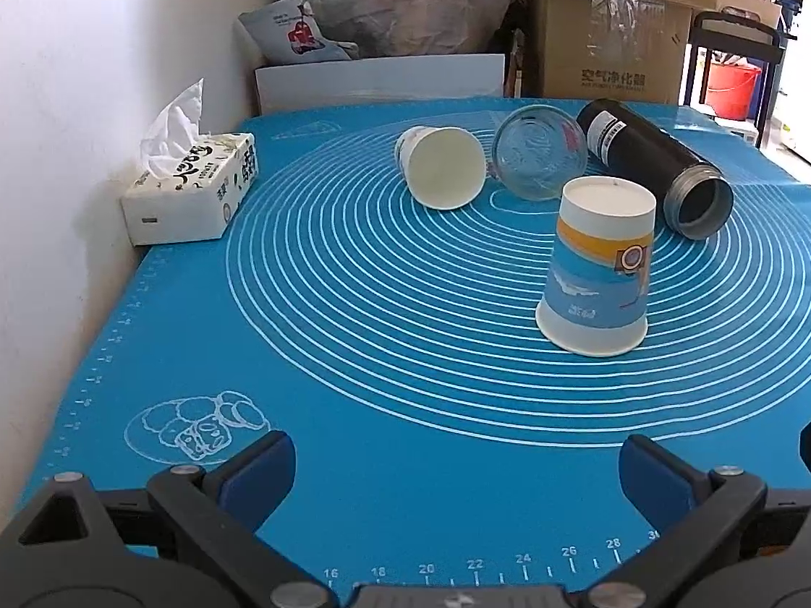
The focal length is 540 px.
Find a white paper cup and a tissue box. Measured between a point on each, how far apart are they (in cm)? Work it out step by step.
White paper cup: at (590, 310), depth ≈ 28.9 cm
Tissue box: at (189, 205), depth ≈ 38.8 cm
Difference across the image ≈ 30.0 cm
Depth difference = 38.8 - 28.9 = 9.9 cm
Total distance = sqrt(difference across the image^2 + depth difference^2) = sqrt(30.0^2 + 9.9^2) = 31.6 cm
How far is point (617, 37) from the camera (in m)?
0.74
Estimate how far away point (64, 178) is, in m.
0.29
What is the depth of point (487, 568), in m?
0.20
